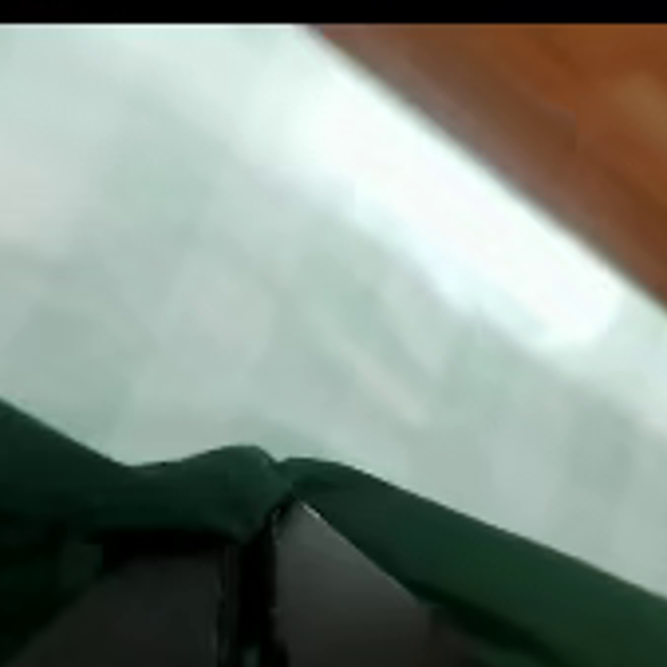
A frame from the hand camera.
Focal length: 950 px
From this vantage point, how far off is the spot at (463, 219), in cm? 38.1 cm from the camera.
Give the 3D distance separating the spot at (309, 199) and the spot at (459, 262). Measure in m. My estimate is 0.072 m.
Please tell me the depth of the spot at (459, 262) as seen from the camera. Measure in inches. Close to 14.9 in.
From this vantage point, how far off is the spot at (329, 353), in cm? Around 33.9 cm.
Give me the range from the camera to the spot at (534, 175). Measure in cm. The spot at (534, 175) sits about 40.5 cm away.
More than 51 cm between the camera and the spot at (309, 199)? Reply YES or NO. NO
